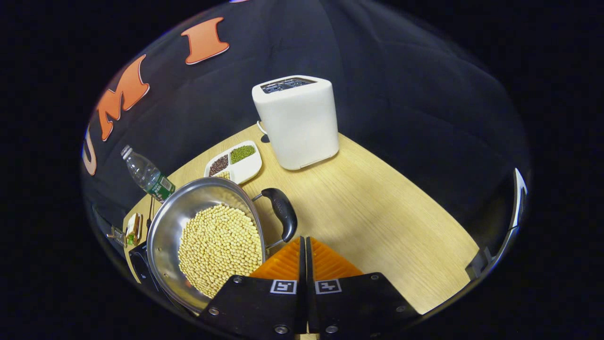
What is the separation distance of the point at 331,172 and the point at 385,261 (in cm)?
17.4

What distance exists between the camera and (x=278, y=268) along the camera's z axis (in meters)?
0.084

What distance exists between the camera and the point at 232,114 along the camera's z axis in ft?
1.594

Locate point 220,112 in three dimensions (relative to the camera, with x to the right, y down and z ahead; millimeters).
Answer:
(-300, -255, 454)

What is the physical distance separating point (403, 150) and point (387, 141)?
0.087m

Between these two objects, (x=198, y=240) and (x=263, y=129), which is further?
(x=263, y=129)

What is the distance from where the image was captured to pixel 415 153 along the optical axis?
1.619 feet

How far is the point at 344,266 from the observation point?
0.276 feet

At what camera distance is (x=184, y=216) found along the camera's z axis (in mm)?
221

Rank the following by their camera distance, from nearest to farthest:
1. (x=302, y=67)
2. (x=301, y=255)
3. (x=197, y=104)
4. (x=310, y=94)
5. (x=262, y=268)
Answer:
(x=262, y=268) → (x=301, y=255) → (x=310, y=94) → (x=197, y=104) → (x=302, y=67)

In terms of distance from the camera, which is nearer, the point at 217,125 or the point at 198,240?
the point at 198,240

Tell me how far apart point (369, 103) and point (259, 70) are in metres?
0.459

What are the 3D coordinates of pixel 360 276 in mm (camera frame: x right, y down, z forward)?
(33, 67, 64)

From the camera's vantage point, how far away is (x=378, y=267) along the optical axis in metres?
0.122

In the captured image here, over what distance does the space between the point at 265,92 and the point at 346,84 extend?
50.9cm

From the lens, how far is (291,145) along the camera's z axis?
0.733 ft

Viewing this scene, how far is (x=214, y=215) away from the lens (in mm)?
223
